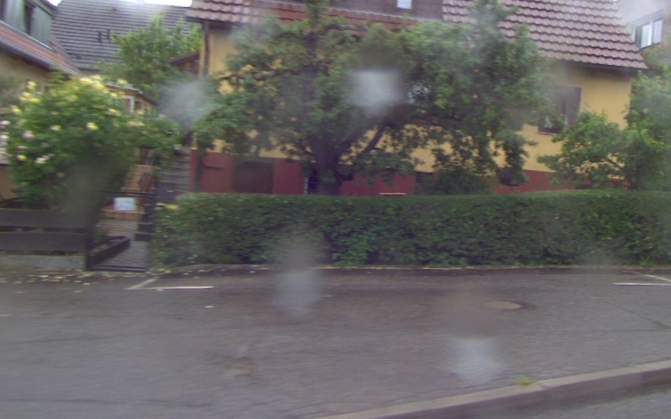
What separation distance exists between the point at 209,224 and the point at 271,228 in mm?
1035

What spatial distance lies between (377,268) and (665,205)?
530cm

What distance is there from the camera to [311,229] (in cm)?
1054

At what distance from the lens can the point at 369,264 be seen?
34.4 feet

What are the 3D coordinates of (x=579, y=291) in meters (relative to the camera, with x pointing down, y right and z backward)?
(1.01, 3.13, -7.80)

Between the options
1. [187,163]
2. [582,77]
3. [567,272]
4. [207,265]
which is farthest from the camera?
[187,163]

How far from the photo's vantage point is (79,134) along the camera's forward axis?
32.7 ft

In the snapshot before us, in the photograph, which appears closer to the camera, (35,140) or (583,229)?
(35,140)

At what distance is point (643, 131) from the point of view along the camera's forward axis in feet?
35.9

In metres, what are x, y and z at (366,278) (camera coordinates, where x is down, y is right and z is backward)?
(0.94, 0.45, -8.80)

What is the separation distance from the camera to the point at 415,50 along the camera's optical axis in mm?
9647

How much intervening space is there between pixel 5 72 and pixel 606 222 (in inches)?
532

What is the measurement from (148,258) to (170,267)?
388mm

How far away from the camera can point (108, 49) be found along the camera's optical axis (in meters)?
28.6

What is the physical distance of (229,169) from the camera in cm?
1383

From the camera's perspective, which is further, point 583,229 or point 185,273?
point 583,229

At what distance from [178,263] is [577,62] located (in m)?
9.91

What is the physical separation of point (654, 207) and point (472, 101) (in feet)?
12.6

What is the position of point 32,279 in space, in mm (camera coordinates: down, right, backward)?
(988, -4494, -9425)

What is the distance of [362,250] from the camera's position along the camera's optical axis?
35.0 ft

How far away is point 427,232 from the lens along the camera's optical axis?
420 inches

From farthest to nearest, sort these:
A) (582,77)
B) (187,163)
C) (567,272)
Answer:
(187,163), (582,77), (567,272)
